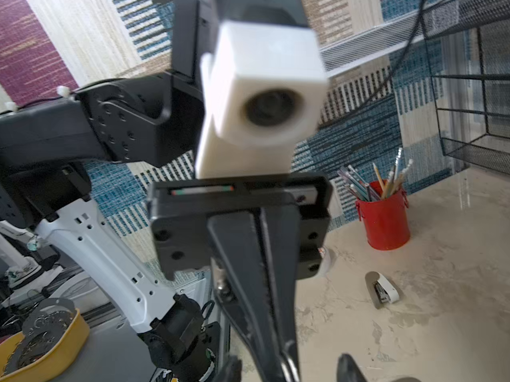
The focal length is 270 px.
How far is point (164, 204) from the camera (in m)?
0.13
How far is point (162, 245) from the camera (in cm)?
13.9
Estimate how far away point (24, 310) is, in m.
1.05
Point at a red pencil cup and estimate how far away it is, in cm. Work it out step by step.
Position in the image: (383, 216)
Edge pixels: (365, 227), (406, 216)
Span in the image = √((406 − 365)² + (227 − 216)²) = 42 px
Actual span ≈ 8.5 cm
Depth = focal length × actual span / span in the image = 270 × 8.5 / 42 = 54.6 cm
